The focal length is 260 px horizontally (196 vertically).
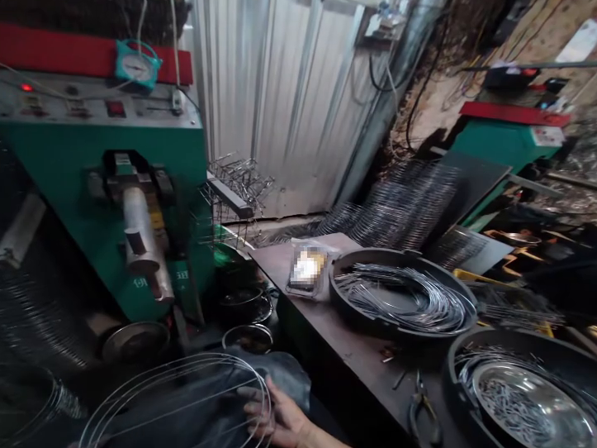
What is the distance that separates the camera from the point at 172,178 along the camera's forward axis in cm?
62.4

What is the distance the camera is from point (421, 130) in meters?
2.218

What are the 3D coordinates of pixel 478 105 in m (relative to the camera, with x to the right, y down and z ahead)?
(0.862, -0.742, 1.438)

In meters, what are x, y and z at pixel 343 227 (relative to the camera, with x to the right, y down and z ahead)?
(0.236, 0.030, 1.418)

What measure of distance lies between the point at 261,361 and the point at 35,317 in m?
0.650

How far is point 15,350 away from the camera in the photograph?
0.602 meters

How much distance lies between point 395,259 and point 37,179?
96.1cm

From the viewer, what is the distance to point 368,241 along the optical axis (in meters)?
1.326

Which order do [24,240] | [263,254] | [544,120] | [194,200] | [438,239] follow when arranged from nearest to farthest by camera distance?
[24,240], [194,200], [263,254], [544,120], [438,239]

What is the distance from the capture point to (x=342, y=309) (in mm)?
691

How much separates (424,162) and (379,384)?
5.090 ft

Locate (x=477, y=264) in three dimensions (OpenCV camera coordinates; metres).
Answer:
(1.099, 0.339, 1.656)

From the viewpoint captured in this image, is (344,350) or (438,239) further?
(438,239)

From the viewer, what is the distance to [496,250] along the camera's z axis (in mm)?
1573

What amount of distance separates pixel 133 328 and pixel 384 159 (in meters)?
2.241

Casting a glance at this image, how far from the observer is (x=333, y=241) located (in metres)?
1.026

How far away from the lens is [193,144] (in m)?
0.618

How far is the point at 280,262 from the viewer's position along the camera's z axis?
822 millimetres

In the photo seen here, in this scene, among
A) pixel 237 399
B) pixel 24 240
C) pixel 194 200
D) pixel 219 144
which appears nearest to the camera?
pixel 237 399

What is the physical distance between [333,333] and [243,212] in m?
0.448

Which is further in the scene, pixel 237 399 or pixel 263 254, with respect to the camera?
pixel 263 254

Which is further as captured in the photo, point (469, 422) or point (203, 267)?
point (203, 267)

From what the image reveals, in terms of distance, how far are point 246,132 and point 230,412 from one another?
132.4 cm
